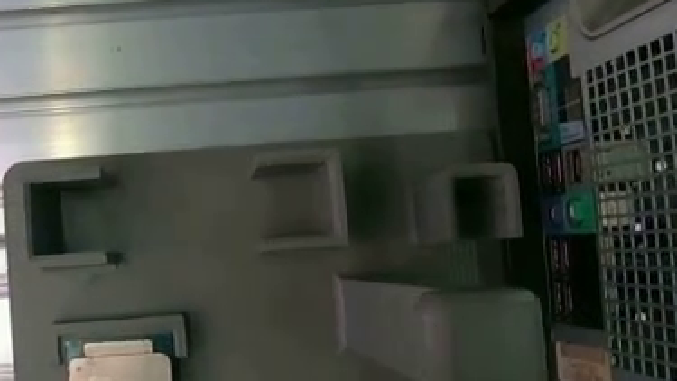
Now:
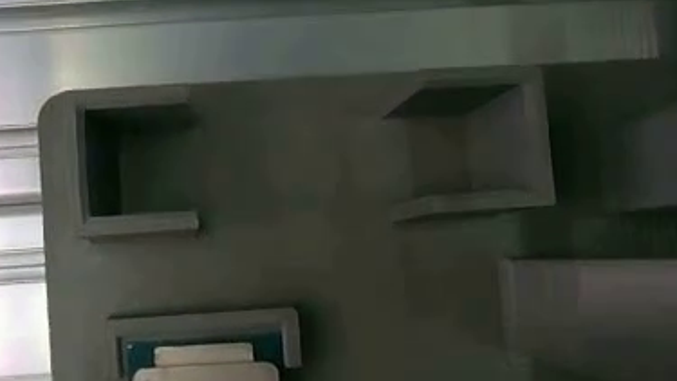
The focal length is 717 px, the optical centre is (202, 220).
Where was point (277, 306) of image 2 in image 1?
[170, 313]
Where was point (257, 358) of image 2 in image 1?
[155, 350]
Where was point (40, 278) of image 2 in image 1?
[5, 295]
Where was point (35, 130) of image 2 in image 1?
[1, 188]
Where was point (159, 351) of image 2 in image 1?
[88, 346]
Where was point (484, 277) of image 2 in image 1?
[324, 291]
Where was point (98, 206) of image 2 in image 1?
[40, 248]
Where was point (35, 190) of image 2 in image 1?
[1, 232]
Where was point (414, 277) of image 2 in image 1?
[272, 292]
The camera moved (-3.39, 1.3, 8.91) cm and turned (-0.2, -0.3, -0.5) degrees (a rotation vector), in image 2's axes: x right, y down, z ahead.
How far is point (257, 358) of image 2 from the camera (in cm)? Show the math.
Same point in image 1: (155, 350)
Lens distortion: small
With the camera's turn undone = (155, 350) rotated by (0.2, 0.3, 0.5) degrees = (158, 347)
Shift in x = 158 − 257 = -99 px
Pixels from centre = 158 − 202 = -44 px
Depth = (focal length × move right − pixels from centre × move ahead) / shift = (717 × (-3.39) − (-44) × 8.91) / (-99) = (-2430.63 − (-392.04)) / (-99) = -2038.59 / (-99) = 20.6 cm
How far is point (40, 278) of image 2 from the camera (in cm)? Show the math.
Same point in image 1: (5, 295)
Lens distortion: small
With the camera's turn undone = (5, 295) rotated by (0.2, 0.3, 0.5) degrees = (8, 291)
Shift in x = 8 − 40 = -32 px
Pixels from centre = 8 − 202 = -194 px
Depth = (focal length × move right − pixels from centre × move ahead) / shift = (717 × (-3.39) − (-194) × 8.91) / (-32) = (-2430.63 − (-1728.54)) / (-32) = -702.09 / (-32) = 21.9 cm
